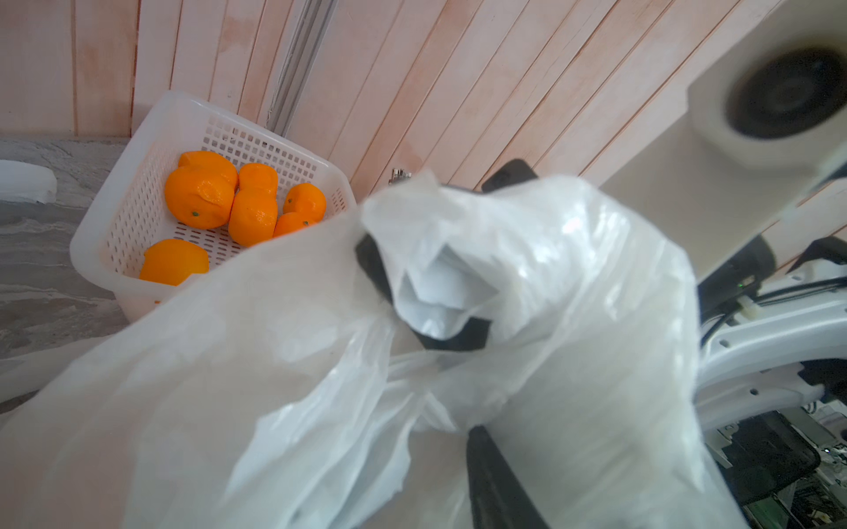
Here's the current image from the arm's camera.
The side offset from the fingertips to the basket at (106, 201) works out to 0.25 m to the left.
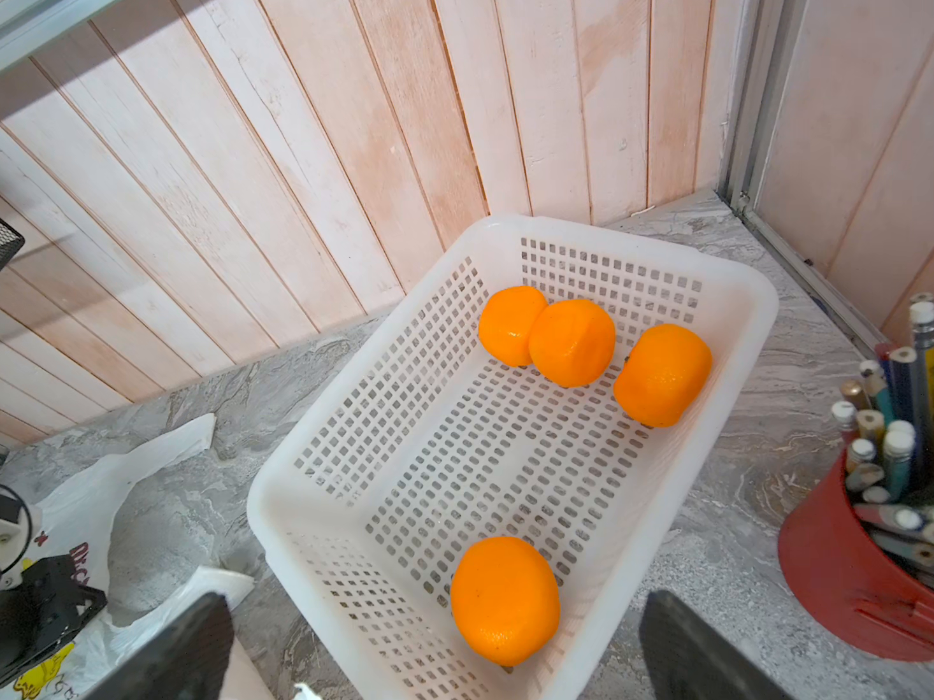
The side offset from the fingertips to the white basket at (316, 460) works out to 0.11 m to the left.
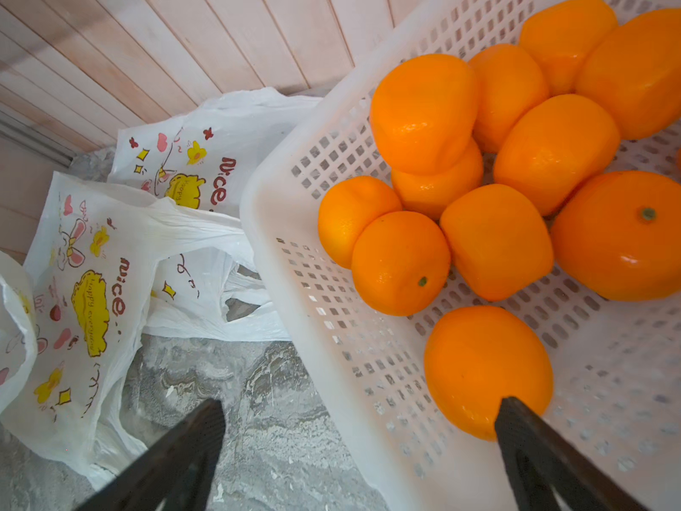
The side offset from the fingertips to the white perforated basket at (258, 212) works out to 0.08 m to the left.
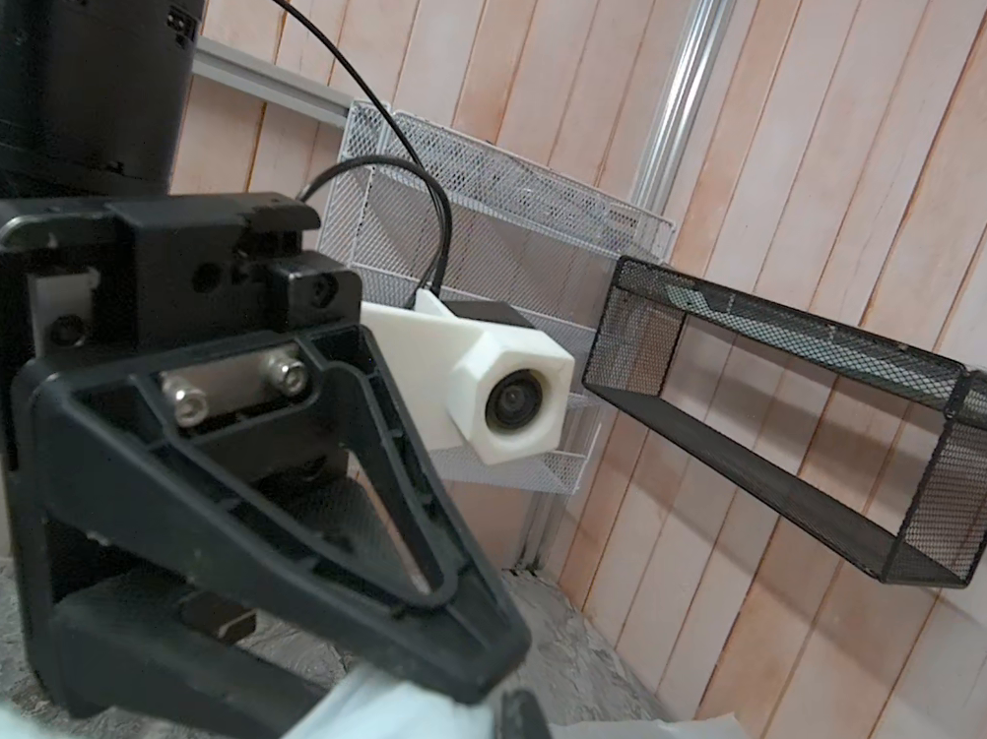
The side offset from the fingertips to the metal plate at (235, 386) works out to 0.05 m to the left.
